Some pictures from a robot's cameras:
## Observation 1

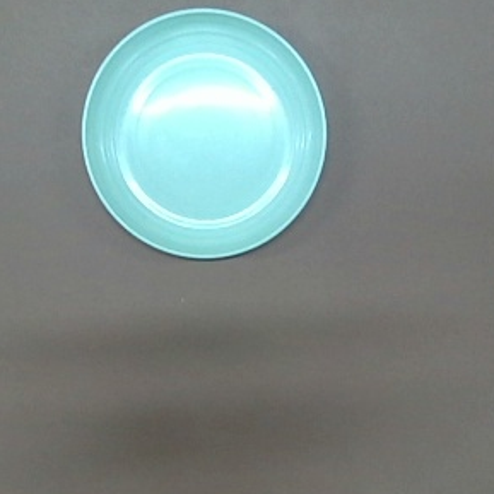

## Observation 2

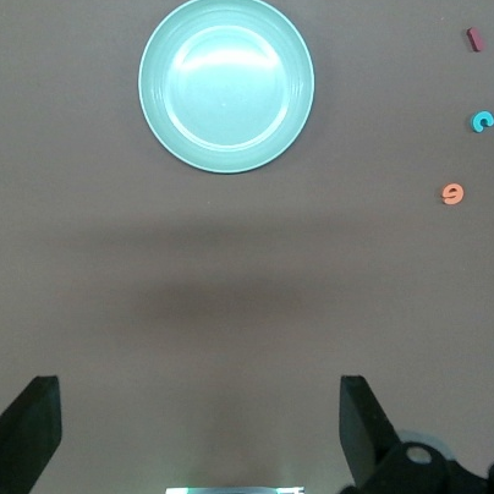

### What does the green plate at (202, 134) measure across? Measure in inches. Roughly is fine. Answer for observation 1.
Roughly 8 inches.

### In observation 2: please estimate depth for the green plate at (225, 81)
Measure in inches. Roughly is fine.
Roughly 22 inches.

